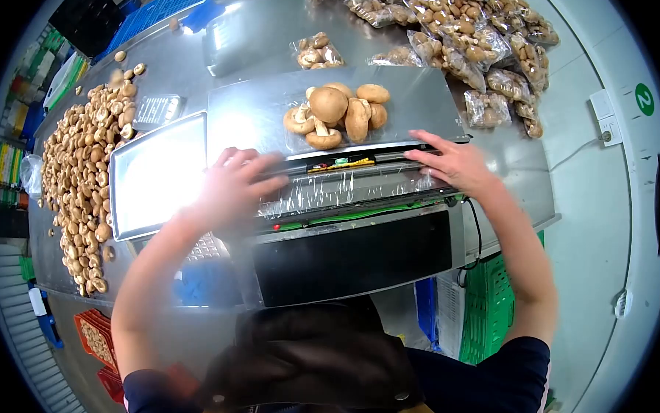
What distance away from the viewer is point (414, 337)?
49.69 inches

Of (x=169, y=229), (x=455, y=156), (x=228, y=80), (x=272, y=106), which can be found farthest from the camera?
(x=228, y=80)

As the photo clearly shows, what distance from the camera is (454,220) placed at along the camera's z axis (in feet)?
1.380

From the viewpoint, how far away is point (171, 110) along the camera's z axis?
0.482 m

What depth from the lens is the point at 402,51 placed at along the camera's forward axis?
1.659 feet

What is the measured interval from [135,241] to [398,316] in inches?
54.31

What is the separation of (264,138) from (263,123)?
2.8 centimetres

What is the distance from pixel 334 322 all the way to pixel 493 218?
320 mm

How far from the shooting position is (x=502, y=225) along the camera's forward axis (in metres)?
0.277

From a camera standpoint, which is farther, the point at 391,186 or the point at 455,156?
the point at 391,186

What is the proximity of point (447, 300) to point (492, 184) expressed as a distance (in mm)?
830

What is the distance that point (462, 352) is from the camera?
71.6 cm

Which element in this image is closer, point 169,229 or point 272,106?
point 169,229

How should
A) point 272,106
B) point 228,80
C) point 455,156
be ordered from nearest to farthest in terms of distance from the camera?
point 455,156
point 272,106
point 228,80

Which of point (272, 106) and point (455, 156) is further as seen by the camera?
point (272, 106)

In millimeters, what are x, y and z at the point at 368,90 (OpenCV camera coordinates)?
(63, -186, 327)

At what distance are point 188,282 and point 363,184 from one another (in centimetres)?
48.1

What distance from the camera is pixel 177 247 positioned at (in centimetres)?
25.6

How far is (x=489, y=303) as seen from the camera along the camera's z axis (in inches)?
23.35

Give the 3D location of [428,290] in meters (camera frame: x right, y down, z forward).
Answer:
(0.521, 0.446, 1.064)

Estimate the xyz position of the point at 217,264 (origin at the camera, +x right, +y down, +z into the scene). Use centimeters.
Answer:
(-25.5, 13.1, 45.7)

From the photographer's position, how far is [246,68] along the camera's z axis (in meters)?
0.537

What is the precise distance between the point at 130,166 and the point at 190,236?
1.156 feet
